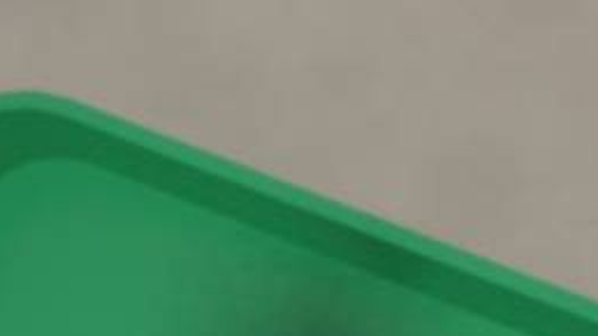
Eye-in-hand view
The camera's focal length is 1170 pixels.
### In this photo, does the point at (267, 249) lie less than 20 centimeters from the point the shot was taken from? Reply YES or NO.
NO

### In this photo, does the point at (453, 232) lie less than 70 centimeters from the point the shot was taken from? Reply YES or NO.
YES

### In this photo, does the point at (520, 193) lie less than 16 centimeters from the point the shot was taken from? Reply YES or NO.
NO

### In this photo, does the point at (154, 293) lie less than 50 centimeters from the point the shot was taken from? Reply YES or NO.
YES

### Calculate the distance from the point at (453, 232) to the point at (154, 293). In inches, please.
roughly 3.5 inches

